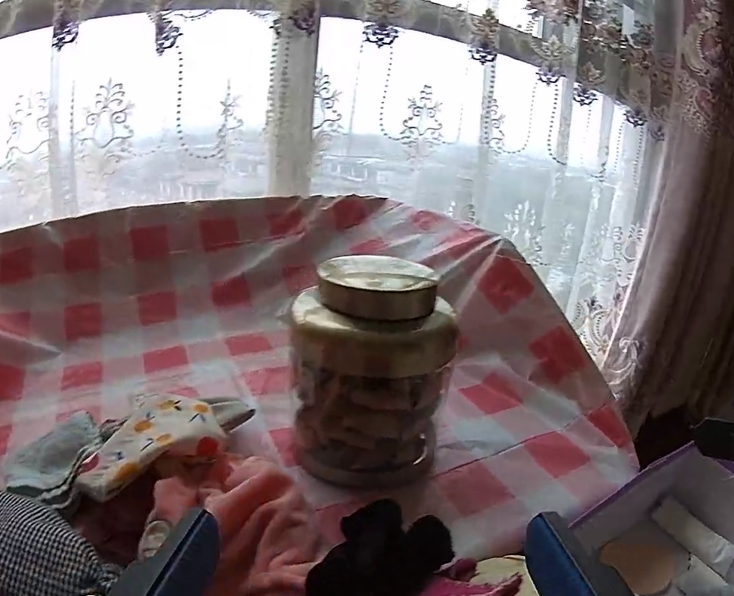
Please tell me the depth of the jar as seen from the camera. Answer in cm. If it isn't there, say "null". -> 31.5 centimeters
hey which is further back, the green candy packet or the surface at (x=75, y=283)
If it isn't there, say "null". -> null
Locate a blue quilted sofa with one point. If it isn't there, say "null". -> null
Tell me the distance from the camera to the checked cloth at pixel (x=30, y=316). Answer in cm. If it isn't there, say "null". -> 52.4 centimeters
what is distance of the surface at (x=140, y=461) to the camera
Answer in cm. -> 27.6 centimeters
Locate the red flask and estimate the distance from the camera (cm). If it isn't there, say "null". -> null
please estimate depth for the black sock
Answer in cm. If it isn't there, say "null". -> 21.3 centimeters
Depth estimate for the box, please. Answer in cm. If it isn't there, say "null". -> 37.0 centimeters
